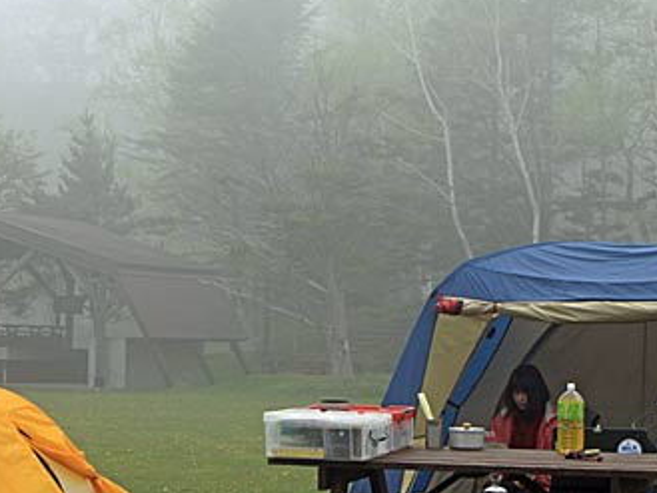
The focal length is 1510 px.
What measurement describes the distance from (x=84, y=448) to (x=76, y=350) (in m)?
21.0

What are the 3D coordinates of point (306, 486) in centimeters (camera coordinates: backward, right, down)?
(-1451, -21, 231)

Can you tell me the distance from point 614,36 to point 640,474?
126ft

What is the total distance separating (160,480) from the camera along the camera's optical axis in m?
14.6

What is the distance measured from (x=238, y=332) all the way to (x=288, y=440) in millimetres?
33184

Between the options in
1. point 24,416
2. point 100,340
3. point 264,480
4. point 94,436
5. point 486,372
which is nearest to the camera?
point 24,416

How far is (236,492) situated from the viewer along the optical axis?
13.7 m

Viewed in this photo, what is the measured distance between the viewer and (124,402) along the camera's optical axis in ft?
99.1

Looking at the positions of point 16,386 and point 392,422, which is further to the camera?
point 16,386

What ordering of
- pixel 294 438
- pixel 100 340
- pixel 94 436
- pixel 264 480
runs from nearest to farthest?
pixel 294 438
pixel 264 480
pixel 94 436
pixel 100 340

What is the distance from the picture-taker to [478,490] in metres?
10.5

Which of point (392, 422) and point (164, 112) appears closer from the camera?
point (392, 422)

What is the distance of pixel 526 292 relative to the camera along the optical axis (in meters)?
9.53

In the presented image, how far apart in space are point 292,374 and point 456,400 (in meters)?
29.9

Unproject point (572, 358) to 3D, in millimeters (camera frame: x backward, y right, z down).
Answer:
(-11489, 1846, 848)

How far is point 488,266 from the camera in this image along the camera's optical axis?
9.83 meters

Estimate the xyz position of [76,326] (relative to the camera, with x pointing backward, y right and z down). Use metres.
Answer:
(-41.91, -6.99, 2.22)

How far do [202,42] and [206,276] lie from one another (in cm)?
887

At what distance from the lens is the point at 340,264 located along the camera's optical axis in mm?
37575

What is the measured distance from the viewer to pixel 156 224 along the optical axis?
150ft

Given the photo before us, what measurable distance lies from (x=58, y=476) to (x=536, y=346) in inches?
169

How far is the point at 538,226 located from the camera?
131ft
